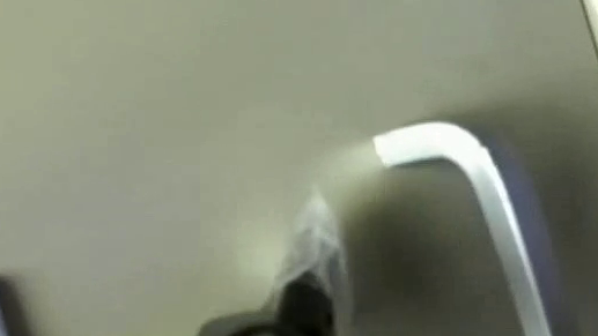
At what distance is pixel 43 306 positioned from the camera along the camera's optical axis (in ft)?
0.481

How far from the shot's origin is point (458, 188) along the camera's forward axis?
207mm

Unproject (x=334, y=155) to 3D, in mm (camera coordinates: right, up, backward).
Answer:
(8, 3, -188)

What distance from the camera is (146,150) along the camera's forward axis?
16.3 cm

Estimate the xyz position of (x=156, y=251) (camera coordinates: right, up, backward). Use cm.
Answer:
(-2.6, -1.5, -16.0)

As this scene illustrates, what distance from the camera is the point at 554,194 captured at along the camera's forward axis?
232 millimetres

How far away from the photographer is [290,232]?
177 millimetres

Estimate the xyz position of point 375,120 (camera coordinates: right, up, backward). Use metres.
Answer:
(0.018, 0.011, -0.197)

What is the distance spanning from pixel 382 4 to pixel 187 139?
0.065m

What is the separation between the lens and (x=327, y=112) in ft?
0.621

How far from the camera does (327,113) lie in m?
0.189

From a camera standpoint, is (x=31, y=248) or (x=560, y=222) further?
(x=560, y=222)

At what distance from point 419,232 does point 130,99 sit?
0.074m

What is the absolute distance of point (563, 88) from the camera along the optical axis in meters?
0.245

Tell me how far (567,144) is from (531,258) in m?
0.079

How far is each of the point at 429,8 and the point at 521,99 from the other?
0.127ft

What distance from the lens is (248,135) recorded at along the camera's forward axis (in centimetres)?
17.7

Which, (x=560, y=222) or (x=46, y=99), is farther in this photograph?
(x=560, y=222)

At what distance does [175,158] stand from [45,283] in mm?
34

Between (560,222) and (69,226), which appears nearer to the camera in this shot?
(69,226)

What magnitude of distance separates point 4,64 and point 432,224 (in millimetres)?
99
